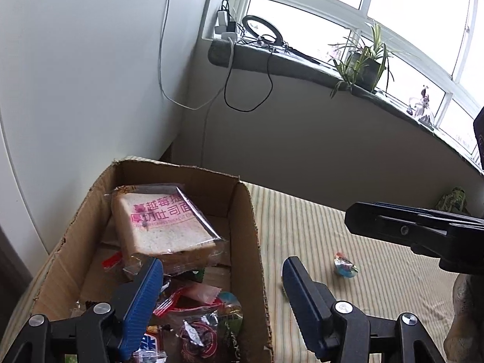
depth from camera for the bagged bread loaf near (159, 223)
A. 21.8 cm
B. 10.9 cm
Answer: A
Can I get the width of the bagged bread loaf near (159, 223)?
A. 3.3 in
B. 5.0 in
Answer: A
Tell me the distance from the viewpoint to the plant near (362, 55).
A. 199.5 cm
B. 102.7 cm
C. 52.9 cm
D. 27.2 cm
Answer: C
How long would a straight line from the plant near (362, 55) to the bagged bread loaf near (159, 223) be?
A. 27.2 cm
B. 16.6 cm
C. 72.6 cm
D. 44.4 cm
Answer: C
